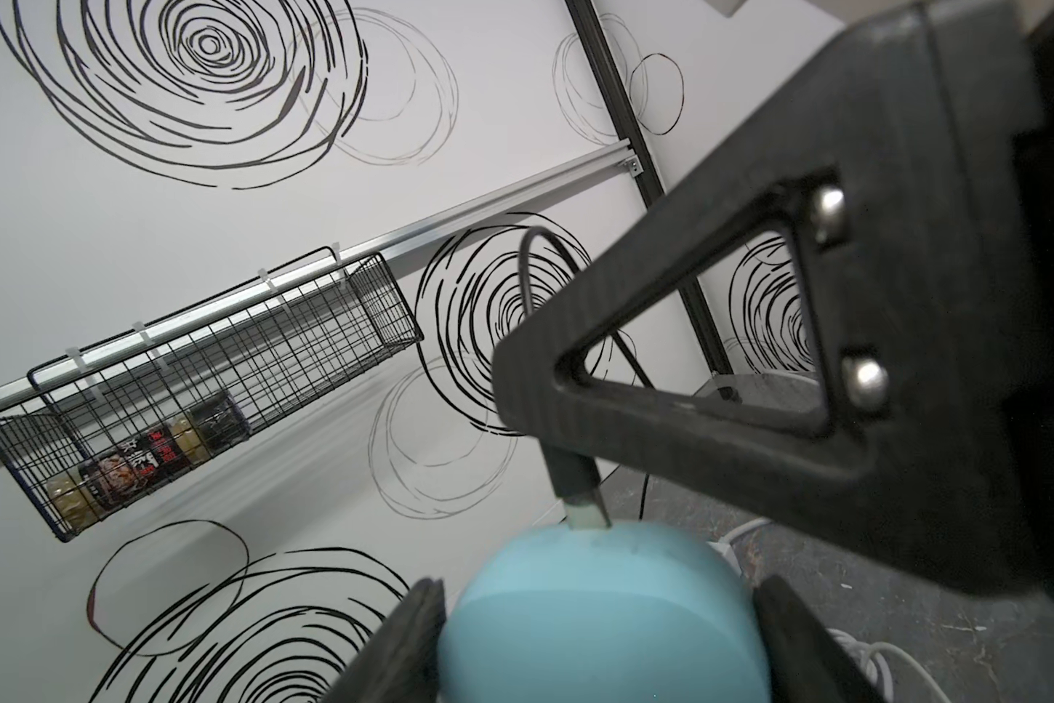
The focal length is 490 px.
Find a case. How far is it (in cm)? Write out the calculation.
Position in the image: (605, 633)
Edge pixels: (443, 631), (758, 631)
Apparent size = 758 - 443 = 315 px
Real size ≈ 5.1 cm
Depth = focal length × real size / apparent size = 490 × 5.1 / 315 = 7.9 cm
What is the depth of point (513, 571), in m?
0.080
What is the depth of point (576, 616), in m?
0.075
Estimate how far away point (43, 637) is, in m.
0.432
